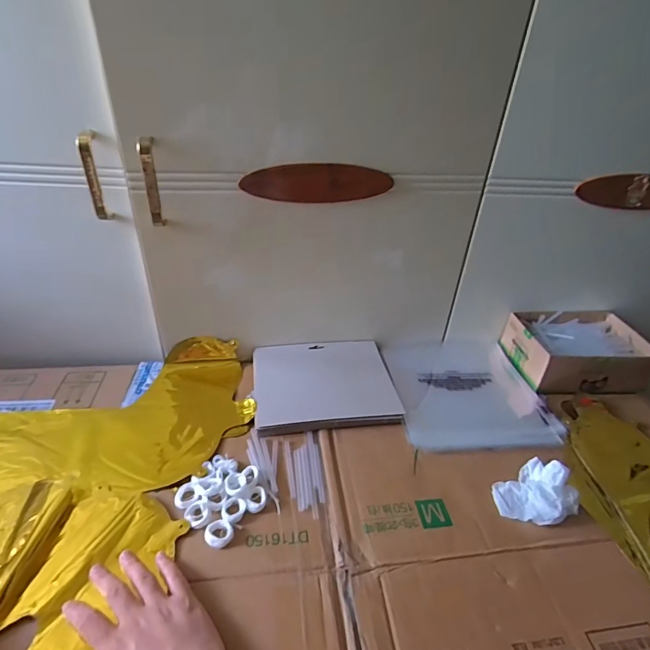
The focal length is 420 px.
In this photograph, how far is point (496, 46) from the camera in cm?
50.1

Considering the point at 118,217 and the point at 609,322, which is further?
the point at 609,322

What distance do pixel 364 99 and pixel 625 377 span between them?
0.58 m

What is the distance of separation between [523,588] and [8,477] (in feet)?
1.83

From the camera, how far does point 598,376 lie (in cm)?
65.2

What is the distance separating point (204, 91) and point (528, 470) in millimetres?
724

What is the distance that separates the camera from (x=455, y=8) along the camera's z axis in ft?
1.66

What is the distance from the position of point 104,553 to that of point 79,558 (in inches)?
0.85

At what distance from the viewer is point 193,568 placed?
0.40m

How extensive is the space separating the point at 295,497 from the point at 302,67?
60.2 centimetres

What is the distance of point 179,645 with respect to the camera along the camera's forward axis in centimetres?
32.9

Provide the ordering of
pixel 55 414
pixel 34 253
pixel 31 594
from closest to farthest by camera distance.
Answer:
pixel 31 594, pixel 55 414, pixel 34 253

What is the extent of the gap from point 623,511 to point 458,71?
571 millimetres

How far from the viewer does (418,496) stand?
0.49 m

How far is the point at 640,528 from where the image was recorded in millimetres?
474

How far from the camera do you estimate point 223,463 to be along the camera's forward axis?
0.50 metres

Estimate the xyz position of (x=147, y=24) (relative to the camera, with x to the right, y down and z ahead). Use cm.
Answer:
(-25.8, -43.6, 60.9)

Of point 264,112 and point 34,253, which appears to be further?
point 264,112

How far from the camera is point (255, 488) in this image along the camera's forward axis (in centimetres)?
47.2

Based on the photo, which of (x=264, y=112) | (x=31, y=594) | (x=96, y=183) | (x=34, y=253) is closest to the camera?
(x=31, y=594)

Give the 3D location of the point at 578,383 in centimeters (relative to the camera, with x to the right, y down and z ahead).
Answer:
(38.9, 9.0, 64.5)

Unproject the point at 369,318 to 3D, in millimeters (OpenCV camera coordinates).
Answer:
(75, -12, 716)
